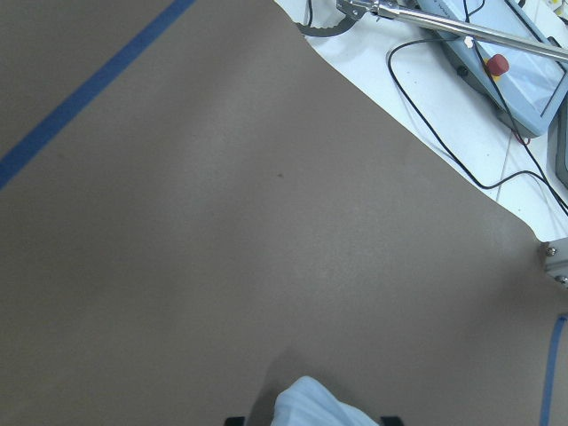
<question>what is distance of the surface at (134, 97) to the camera</question>
<answer>Around 249 mm</answer>
<question>Give me the depth of the surface at (228, 360).</question>
<answer>Around 225 mm</answer>
<question>In this picture, how far from the camera is the surface at (472, 46)?</question>
<answer>Around 572 mm</answer>
